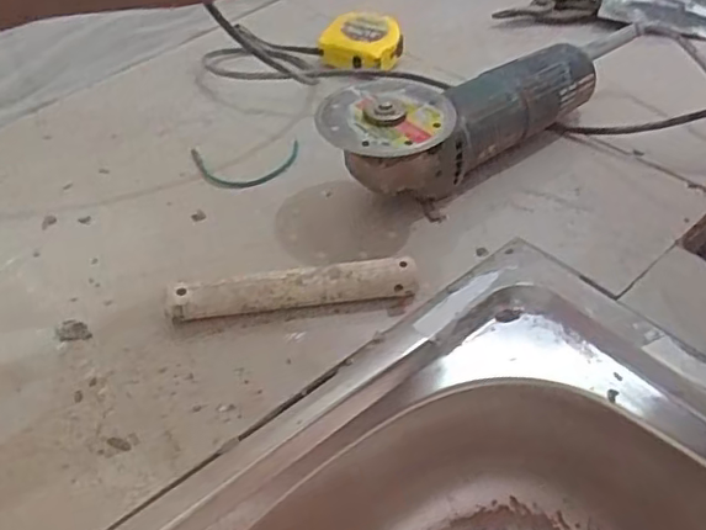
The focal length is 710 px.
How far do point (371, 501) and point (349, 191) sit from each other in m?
0.23

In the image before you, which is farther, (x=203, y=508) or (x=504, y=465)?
(x=504, y=465)

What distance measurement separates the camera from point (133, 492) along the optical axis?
1.246 feet

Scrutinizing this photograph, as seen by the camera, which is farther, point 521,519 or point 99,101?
point 99,101

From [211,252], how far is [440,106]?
0.20 metres

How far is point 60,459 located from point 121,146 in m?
0.31

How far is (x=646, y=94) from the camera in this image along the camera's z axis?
27.63 inches

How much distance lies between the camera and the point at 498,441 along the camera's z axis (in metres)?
0.48

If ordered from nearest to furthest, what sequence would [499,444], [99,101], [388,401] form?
[388,401] < [499,444] < [99,101]

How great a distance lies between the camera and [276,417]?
412mm

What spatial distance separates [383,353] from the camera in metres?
0.45

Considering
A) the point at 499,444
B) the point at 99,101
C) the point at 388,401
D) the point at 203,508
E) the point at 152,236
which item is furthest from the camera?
the point at 99,101

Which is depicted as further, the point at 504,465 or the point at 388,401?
the point at 504,465

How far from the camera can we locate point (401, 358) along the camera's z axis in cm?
44.3

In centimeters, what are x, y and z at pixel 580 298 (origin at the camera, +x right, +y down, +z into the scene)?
(15.4, 2.3, 47.9)

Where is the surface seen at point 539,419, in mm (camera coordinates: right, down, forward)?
(124, 103, 475)

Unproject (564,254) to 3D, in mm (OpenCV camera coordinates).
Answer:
(154, -8, 517)

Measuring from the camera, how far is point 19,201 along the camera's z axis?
56.3 centimetres

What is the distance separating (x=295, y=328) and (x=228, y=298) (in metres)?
0.05

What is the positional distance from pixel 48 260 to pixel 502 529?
374 mm

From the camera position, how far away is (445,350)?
45.6cm

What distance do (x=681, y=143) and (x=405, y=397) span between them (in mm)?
344

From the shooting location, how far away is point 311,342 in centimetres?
45.4
